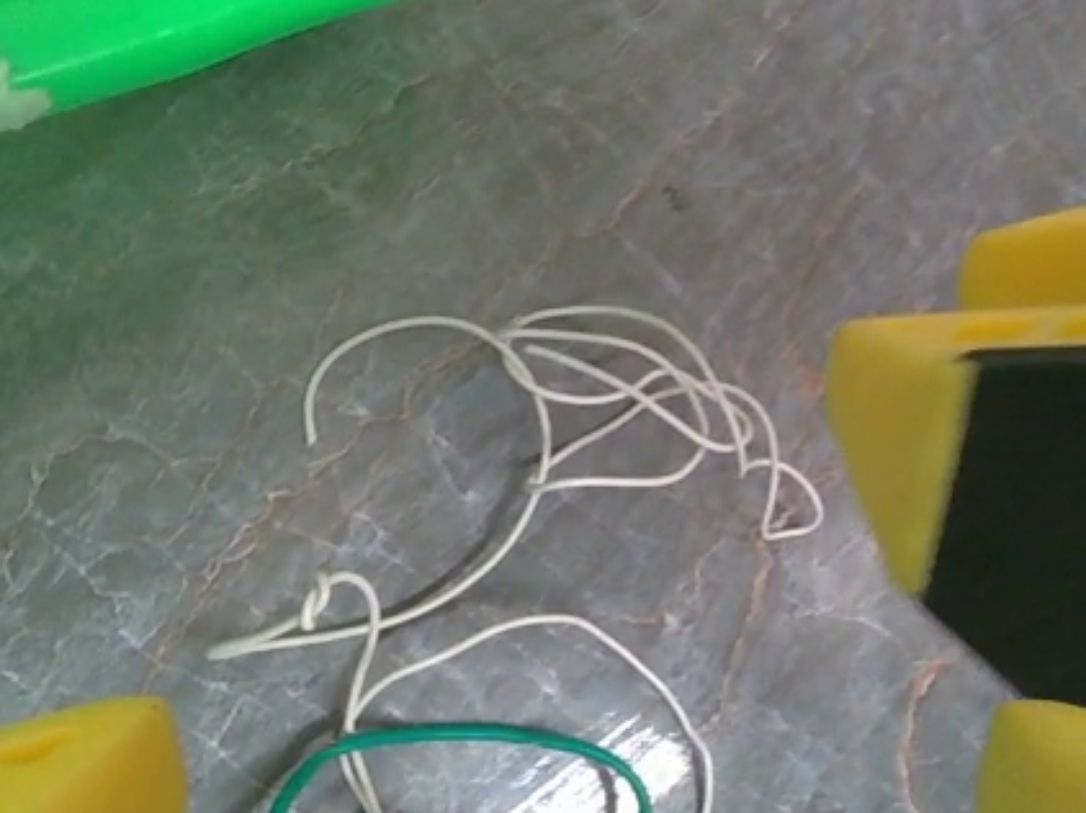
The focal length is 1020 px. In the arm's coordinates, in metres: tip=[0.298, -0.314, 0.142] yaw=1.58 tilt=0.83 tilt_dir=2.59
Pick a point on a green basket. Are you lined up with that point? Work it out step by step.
Green basket: pixel (106, 3)
Going straight down, the gripper lands at: (275, 675)
Error right in the image: about -0.045 m
Error up in the image: about 0.079 m
Image right, in the arm's axes = (cos(yaw), sin(yaw)) = (cos(1.58), sin(1.58)) = (-0.009, 1.000)
Image up, in the arm's axes = (-sin(yaw), cos(yaw)) = (-1.000, -0.009)
Move = error right * image right + error up * image up = -0.045 * (-0.009, 1.000) + 0.079 * (-1.000, -0.009) = (-0.079, -0.046) m
Target = tip + move = (0.298, -0.314) + (-0.079, -0.046) = (0.219, -0.360) m
Distance to move = sqrt((-0.079)^2 + (-0.046)^2) = 0.091 m
Lined up (within 0.02 m)? 0.091 >= 0.02, so no
